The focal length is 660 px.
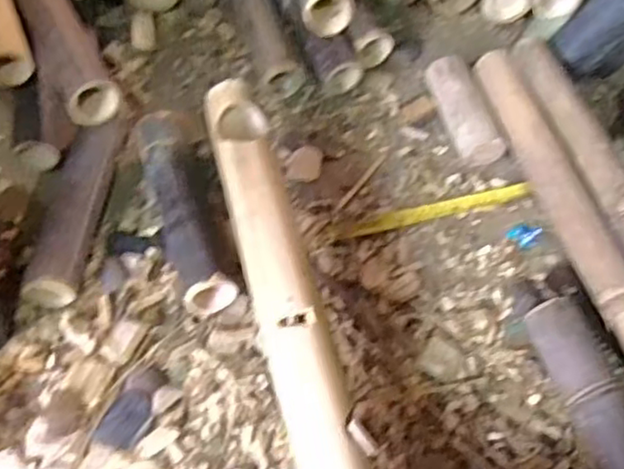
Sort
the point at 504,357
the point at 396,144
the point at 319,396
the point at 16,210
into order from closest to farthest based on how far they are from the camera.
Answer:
the point at 319,396
the point at 504,357
the point at 16,210
the point at 396,144

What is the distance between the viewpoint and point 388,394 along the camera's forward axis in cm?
67.5

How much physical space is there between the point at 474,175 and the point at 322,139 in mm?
202

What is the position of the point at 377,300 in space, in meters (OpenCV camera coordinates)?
(0.073, 0.074, 0.740)

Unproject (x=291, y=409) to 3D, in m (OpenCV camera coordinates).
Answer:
(-0.018, 0.153, 0.579)

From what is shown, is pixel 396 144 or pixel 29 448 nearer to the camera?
pixel 29 448

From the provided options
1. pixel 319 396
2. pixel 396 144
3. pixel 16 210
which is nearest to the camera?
pixel 319 396

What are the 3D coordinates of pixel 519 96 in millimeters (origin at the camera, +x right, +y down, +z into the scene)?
(258, -172, 822)

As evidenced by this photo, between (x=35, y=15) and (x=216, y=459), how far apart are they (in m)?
0.517

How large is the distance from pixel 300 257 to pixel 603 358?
13.76 inches

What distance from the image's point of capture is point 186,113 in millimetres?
894

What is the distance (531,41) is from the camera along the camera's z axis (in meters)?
0.808

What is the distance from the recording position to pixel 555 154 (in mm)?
779

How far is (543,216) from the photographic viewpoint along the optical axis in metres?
0.786

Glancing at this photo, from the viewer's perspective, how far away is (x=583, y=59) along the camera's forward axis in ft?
2.694

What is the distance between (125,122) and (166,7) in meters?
0.202

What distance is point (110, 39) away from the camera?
952mm

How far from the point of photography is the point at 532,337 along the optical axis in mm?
698

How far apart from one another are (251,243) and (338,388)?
0.168 meters

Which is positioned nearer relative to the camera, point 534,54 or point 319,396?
point 319,396

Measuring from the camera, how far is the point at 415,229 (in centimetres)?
80.2

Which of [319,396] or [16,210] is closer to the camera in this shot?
[319,396]
